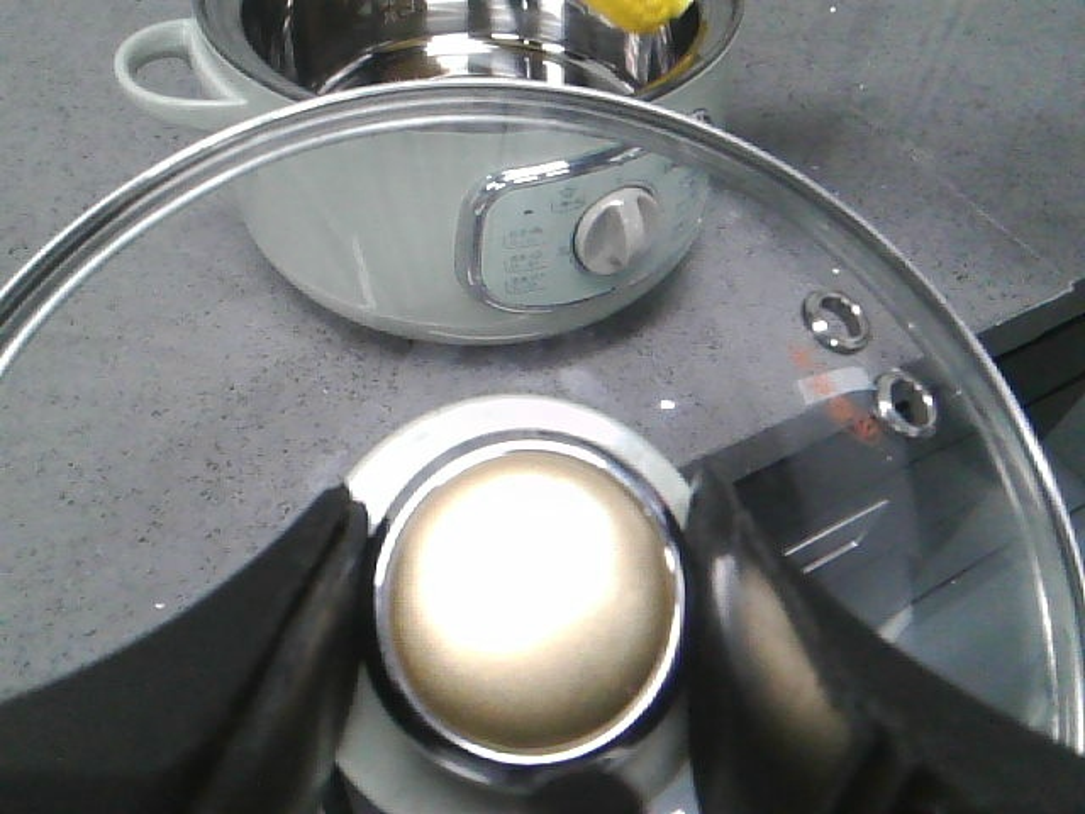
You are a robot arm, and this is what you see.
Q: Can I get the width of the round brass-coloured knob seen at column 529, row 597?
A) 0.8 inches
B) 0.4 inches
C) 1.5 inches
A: C)
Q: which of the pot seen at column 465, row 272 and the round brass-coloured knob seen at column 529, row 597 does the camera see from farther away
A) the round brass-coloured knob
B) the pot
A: B)
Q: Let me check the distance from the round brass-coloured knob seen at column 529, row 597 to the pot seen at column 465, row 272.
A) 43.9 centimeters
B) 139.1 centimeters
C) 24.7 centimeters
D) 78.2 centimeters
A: C)
